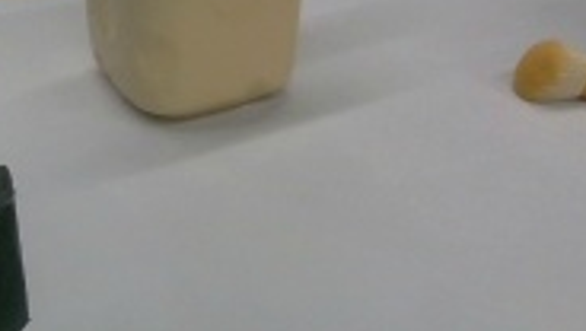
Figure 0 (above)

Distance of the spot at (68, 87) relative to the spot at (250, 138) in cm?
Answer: 9.7 cm.
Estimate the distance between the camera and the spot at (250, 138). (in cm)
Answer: 30.1 cm.
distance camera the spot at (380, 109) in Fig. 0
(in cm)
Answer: 33.0 cm.
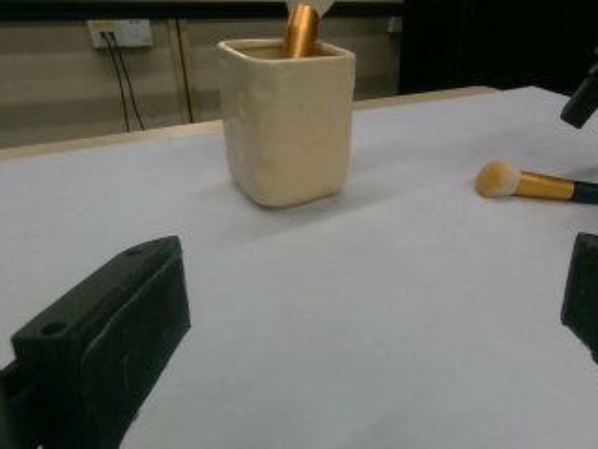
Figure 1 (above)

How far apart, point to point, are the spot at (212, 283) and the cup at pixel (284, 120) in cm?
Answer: 11.5 cm.
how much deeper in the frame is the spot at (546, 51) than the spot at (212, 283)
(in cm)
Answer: 90.9 cm.
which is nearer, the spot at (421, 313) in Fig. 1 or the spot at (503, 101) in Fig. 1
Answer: The spot at (421, 313) in Fig. 1.
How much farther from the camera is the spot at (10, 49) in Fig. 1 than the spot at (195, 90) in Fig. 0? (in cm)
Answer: 89.3 cm.
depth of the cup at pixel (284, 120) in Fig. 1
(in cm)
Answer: 27.1 cm.
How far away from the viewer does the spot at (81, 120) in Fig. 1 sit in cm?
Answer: 136.6 cm.
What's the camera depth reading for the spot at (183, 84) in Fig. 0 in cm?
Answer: 29.3 cm.
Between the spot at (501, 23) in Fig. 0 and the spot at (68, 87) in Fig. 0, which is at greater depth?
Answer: The spot at (501, 23) in Fig. 0.
